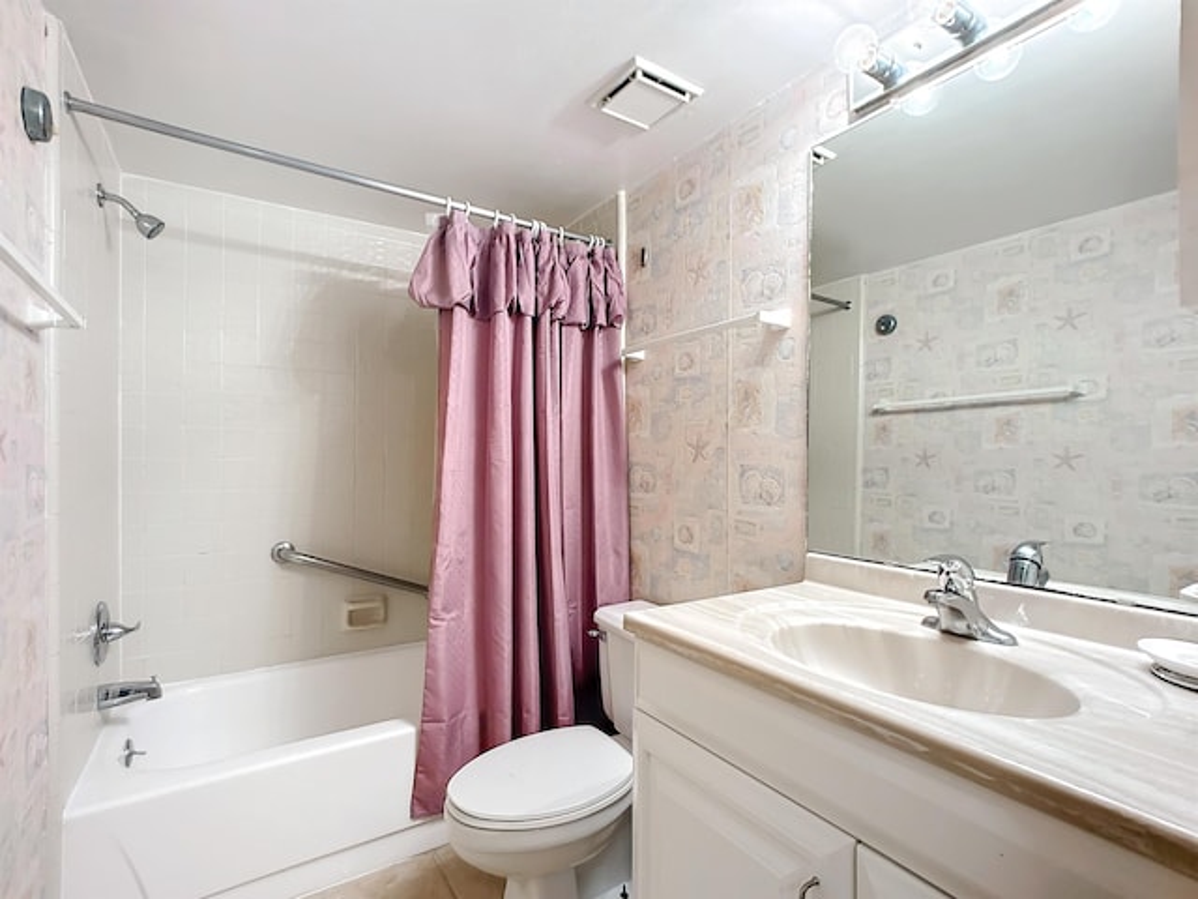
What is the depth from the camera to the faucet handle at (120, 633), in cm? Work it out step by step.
Edge pixels: (95, 637), (140, 623)
Real span across the view ≈ 13.5 cm
Span in the image = √((140 - 95)² + (637 - 623)²) = 47 px
Focal length ≈ 530 px
Depth = focal length · real span / span in the image = 530 · 13.5 / 47 = 152.2 cm
